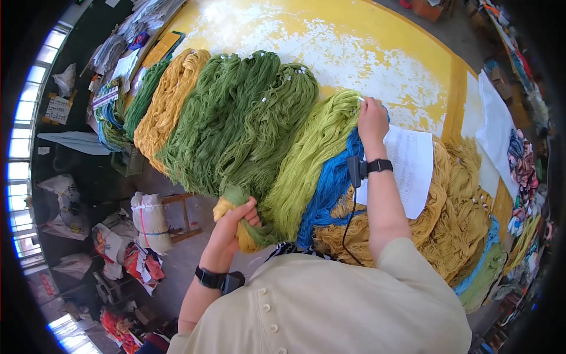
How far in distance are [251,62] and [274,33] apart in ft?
0.778

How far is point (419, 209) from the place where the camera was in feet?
1.248

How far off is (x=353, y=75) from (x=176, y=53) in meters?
0.885

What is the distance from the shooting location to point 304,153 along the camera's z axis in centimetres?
53.8

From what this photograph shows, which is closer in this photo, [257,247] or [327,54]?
[257,247]

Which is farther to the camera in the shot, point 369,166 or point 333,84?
point 333,84

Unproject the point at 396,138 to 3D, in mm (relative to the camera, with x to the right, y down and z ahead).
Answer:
(342, -128, 476)

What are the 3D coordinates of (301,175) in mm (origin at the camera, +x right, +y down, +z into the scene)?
(47, -13, 543)

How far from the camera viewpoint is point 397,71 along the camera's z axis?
54.0 centimetres

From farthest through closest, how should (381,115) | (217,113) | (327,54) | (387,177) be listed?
1. (327,54)
2. (217,113)
3. (381,115)
4. (387,177)

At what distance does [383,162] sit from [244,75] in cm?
48.6

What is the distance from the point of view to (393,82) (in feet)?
1.787

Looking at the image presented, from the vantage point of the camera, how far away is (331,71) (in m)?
0.571

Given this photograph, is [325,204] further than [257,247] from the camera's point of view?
Yes

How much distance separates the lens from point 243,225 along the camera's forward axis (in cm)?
34.2

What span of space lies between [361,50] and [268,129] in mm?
521

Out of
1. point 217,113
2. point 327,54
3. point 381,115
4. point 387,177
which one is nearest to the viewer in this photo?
point 387,177

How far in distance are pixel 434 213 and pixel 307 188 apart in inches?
16.70

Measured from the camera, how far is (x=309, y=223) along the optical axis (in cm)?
53.8

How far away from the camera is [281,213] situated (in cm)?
53.2

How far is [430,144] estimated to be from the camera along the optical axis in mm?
415

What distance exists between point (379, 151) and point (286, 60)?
50.6cm

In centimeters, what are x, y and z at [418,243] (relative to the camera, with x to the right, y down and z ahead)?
(43.0, 20.7, 44.2)
